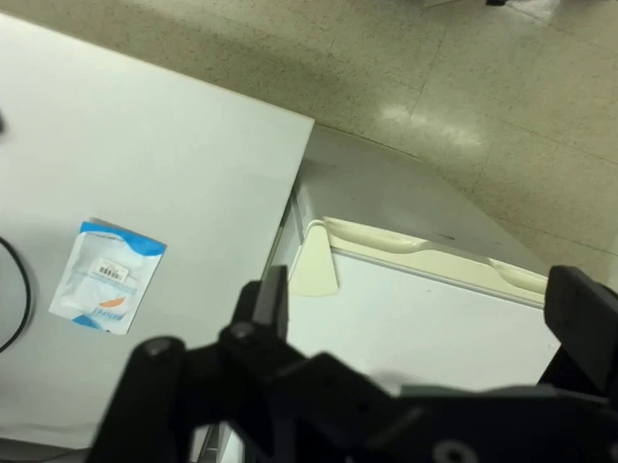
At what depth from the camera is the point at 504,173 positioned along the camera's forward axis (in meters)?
1.704

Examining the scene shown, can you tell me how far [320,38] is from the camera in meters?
1.496

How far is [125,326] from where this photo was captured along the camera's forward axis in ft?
3.042

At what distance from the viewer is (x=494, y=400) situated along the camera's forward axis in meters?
0.094

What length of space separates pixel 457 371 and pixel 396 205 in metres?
0.316

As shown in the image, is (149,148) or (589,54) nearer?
(149,148)

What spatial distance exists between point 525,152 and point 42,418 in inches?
64.59

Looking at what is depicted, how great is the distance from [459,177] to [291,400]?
171.3 cm

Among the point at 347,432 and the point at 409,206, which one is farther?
the point at 409,206

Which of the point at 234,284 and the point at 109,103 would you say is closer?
the point at 109,103

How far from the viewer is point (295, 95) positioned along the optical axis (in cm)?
155.7

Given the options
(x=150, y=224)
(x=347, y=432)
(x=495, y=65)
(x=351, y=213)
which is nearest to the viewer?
(x=347, y=432)

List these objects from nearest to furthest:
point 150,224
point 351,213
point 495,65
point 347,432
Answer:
1. point 347,432
2. point 351,213
3. point 150,224
4. point 495,65

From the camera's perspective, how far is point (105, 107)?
2.520 ft

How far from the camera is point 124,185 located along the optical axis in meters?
0.819

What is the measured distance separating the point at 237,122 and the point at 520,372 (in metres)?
0.635

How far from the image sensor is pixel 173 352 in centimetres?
10.7

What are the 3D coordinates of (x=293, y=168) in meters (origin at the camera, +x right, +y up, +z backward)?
(-0.027, 0.110, -0.827)

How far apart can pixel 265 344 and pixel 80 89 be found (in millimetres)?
772

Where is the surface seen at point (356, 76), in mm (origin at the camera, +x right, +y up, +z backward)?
(158, 510, -1545)

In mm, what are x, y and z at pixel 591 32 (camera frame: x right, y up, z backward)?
(941, 665, -1539)

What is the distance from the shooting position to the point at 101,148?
793mm

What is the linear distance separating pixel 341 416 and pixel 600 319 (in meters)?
0.088
